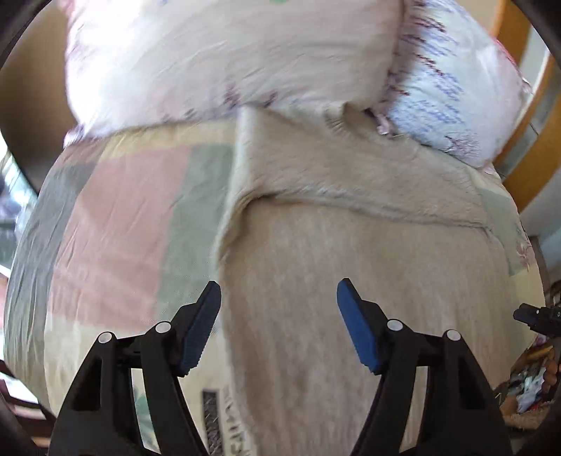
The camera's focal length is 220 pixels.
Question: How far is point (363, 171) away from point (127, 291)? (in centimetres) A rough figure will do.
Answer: Looks like 27 cm.

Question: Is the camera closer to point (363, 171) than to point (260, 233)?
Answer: no

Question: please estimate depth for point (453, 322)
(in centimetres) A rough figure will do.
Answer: About 15 cm.

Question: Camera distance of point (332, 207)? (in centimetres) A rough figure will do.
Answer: 20 cm, roughly.

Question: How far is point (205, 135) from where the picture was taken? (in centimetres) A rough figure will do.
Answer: 24 cm from the camera.

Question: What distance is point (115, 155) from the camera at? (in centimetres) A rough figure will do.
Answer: I'd say 21 cm.

